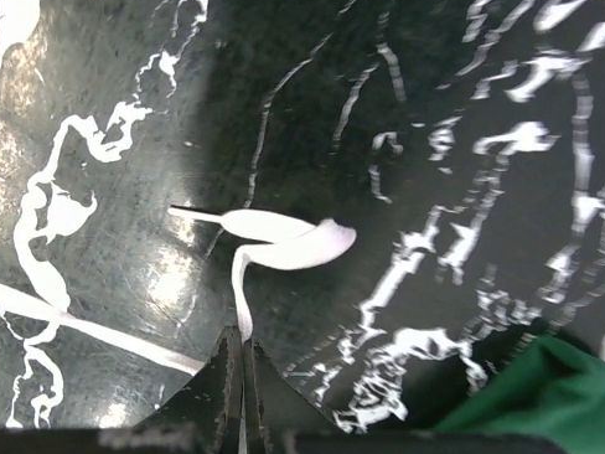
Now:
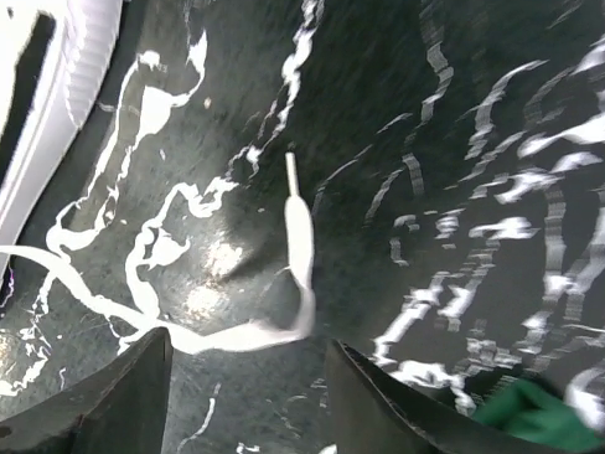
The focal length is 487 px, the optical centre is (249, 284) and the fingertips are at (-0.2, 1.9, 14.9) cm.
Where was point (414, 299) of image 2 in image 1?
[405, 247]
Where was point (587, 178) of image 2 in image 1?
out of view
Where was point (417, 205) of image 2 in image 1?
[400, 116]
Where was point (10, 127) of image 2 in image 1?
out of view
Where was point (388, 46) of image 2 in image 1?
out of view
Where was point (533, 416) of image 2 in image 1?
[569, 381]
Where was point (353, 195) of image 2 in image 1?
[313, 110]
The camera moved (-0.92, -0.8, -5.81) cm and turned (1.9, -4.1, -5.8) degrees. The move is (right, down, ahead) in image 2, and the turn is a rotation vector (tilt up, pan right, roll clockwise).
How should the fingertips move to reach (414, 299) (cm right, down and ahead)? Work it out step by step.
Match in image 1: (405, 247)
Lens distortion: small
Corrected for the turn = (405, 247) rotated by (-1.9, 4.1, 5.8) degrees = (446, 281)
Shift in x = 446 - 414 = 32 px
Pixels from centre = 446 - 249 = 197 px
Depth = (focal length × move right - pixels from centre × move ahead) / shift = (487 × (-0.92) - 197 × (-5.81)) / 32 = (-448.04 - (-1144.57)) / 32 = 696.53 / 32 = 21.8 cm
Right of the camera = (x - centre x) × depth / focal length = (414 - 249) × 21.8 / 487 = 7.4 cm
Down from the camera = (y - centre y) × depth / focal length = (299 - 284) × 21.8 / 487 = 0.7 cm
Offset = (right, down, depth) - fingertips = (7.4, 0.7, 21.8) - (-0.2, 1.9, 14.9) = (7.6, -1.2, 6.9) cm
Would the fingertips close on that exact spot? no
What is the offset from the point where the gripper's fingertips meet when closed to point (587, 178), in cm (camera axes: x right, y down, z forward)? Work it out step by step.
Match in image 1: out of view, so can't triangulate
Depth by eye ≈ 19.5 cm
Right of the camera ≈ 13.7 cm
Down from the camera ≈ -4.3 cm
Offset = (right, down, depth) - fingertips = (13.7, -4.3, 19.5) - (-0.2, 1.9, 14.9) = (13.9, -6.2, 4.6) cm
Would the fingertips close on that exact spot? no
